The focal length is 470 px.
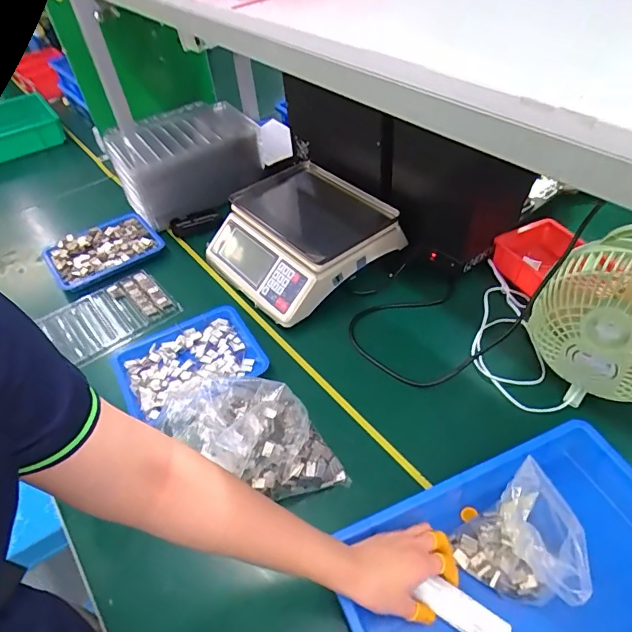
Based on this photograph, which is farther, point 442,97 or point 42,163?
point 42,163

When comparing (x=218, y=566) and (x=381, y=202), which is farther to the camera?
(x=381, y=202)

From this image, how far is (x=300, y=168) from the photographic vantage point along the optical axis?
1054 millimetres

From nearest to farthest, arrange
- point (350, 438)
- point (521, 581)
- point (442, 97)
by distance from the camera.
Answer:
point (442, 97) → point (521, 581) → point (350, 438)

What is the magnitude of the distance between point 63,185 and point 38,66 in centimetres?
105.5

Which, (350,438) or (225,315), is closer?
(350,438)

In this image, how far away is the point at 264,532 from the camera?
0.432 m

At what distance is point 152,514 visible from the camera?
0.387 m

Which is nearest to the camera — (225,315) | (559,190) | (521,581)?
(521,581)

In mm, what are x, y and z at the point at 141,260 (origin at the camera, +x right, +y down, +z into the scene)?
(-363, -116, 987)

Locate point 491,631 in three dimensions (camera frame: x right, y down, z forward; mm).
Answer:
(175, 314, 470)

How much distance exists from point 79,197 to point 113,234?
0.529 metres

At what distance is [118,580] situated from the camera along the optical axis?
1.845 feet

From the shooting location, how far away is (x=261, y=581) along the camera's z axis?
1.884ft

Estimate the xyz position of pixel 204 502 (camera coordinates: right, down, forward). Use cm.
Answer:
(-9.5, 16.0, 40.6)

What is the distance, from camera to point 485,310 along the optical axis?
802 millimetres

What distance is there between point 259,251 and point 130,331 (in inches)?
10.98

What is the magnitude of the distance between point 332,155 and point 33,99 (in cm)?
116.0

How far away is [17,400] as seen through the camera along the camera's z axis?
0.893 feet

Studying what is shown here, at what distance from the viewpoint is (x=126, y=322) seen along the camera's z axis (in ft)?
2.891

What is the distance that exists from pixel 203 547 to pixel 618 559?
0.473 m

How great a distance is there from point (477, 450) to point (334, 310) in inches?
13.12

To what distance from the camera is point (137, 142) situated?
1033 mm
